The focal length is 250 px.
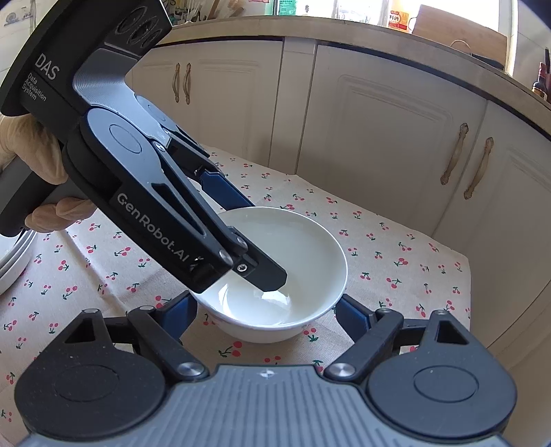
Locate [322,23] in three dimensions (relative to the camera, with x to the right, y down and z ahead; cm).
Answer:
(11.2, -42.3, 37.1)

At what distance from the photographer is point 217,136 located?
0.749m

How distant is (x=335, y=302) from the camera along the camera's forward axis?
12.4 centimetres

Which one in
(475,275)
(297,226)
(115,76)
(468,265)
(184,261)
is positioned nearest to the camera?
(184,261)

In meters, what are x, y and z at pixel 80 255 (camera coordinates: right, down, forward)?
(-0.194, 0.020, 0.215)

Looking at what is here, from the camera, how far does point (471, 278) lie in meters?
0.477

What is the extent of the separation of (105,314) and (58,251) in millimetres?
122

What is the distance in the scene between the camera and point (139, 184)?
0.242 feet

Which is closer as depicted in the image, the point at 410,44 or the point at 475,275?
the point at 410,44

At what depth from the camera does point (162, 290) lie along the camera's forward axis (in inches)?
7.88

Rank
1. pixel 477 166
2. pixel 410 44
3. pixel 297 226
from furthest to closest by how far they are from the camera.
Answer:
pixel 477 166 > pixel 410 44 > pixel 297 226

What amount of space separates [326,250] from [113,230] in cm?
23.1

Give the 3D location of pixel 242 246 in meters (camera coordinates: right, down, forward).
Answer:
(-0.011, 0.005, 0.118)

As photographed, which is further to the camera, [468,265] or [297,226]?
[468,265]

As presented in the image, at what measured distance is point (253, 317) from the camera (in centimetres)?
16.4

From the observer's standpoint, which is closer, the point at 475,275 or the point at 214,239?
the point at 214,239

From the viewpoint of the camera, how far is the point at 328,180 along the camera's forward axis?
611mm

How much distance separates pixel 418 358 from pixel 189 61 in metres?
0.888

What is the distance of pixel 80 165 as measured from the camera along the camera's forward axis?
69mm

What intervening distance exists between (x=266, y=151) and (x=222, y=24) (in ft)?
1.255

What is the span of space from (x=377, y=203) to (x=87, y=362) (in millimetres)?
607

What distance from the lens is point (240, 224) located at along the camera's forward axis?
18.8cm

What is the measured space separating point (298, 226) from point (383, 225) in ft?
0.568
